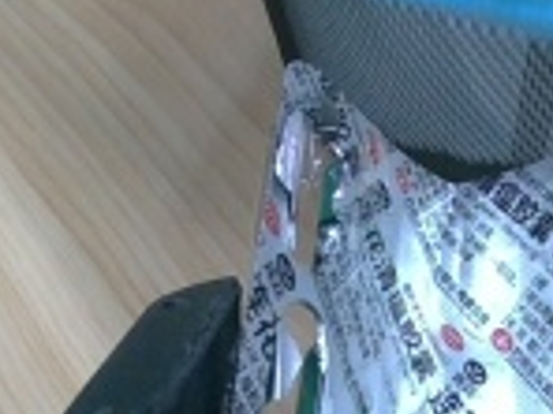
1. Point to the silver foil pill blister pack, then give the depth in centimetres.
(x=502, y=382), 8.3 centimeters
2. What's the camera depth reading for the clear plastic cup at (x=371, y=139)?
not in this picture
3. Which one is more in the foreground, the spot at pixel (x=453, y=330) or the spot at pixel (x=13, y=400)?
the spot at pixel (x=453, y=330)
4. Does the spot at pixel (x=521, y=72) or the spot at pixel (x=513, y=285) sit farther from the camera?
the spot at pixel (x=521, y=72)
